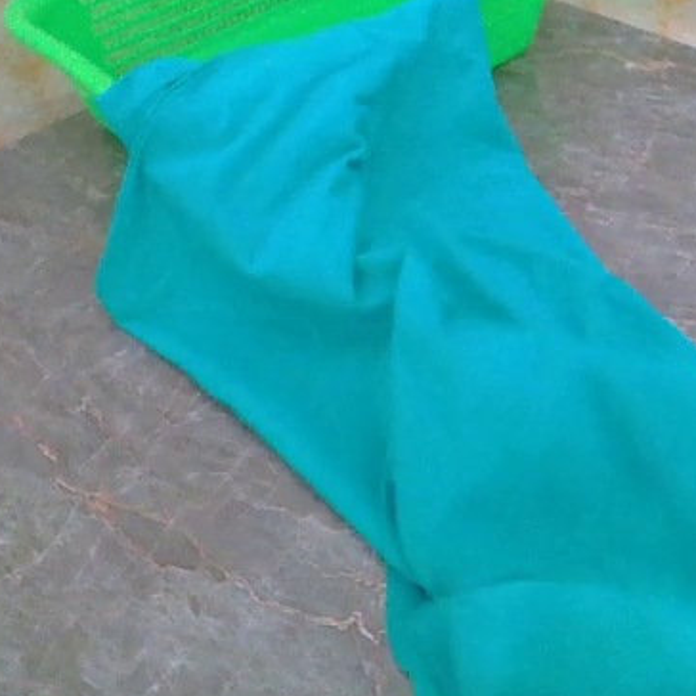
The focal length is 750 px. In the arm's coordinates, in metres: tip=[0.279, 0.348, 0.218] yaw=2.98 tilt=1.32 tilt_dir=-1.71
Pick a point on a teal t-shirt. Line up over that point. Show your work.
Teal t-shirt: at (494, 375)
Where the gripper would land: below the picture
Gap right in the picture: about 0.044 m
Gap up in the picture: about 0.152 m
Picture right, in the arm's axes = (cos(yaw), sin(yaw)) = (cos(2.98), sin(2.98)) = (-0.987, 0.161)
Picture up, in the arm's axes = (-sin(yaw), cos(yaw)) = (-0.161, -0.987)
Move = gap right * picture right + gap up * picture up = 0.044 * (-0.987, 0.161) + 0.152 * (-0.161, -0.987) = (-0.068, -0.143) m
Target = tip + move = (0.279, 0.348) + (-0.068, -0.143) = (0.211, 0.205) m
Length of the move = sqrt((-0.068)^2 + (-0.143)^2) = 0.158 m
Already lined up (within 0.02 m)? 0.158 >= 0.02, so no
